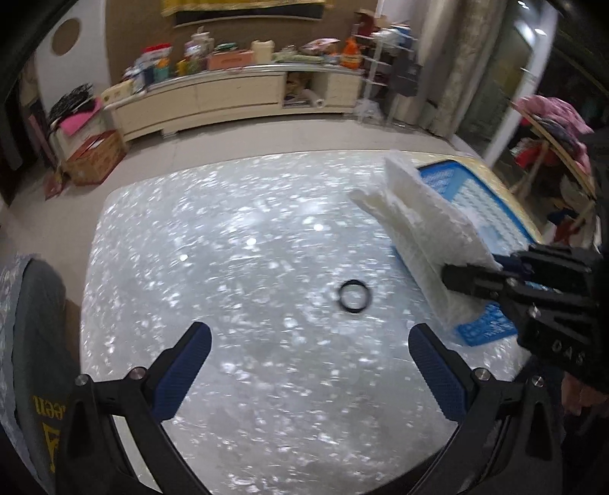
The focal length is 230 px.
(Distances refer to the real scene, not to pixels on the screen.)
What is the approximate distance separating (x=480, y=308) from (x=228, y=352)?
257 millimetres

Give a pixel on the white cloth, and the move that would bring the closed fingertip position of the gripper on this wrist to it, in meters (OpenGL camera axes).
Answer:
(423,225), offset (0.069, 0.053, 0.004)

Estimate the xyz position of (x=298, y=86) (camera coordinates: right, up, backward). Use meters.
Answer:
(-0.076, 1.294, -1.443)

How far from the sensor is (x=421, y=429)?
214mm

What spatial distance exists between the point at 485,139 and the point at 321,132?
5.154 feet

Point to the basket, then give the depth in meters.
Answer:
(442, 177), 0.306 meters

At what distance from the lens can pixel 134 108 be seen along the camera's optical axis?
90.8cm

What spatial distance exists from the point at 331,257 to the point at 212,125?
1.48 meters

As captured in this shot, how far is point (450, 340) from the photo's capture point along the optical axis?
286 millimetres

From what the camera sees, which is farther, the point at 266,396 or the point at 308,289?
the point at 308,289

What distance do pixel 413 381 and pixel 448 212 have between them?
24.0 centimetres

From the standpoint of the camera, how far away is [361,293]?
0.32 m

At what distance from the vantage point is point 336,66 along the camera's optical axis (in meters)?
1.22

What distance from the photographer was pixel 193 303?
27.4cm

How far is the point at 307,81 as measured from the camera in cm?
147.4

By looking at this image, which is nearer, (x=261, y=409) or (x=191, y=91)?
(x=261, y=409)

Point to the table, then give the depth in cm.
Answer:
[228, 267], 31.0 cm

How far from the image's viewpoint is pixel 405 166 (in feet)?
0.48

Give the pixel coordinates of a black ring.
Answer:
(355,296)

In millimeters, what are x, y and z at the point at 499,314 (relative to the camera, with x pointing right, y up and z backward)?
(231, -71, -205)

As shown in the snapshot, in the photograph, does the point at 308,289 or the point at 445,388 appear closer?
the point at 445,388
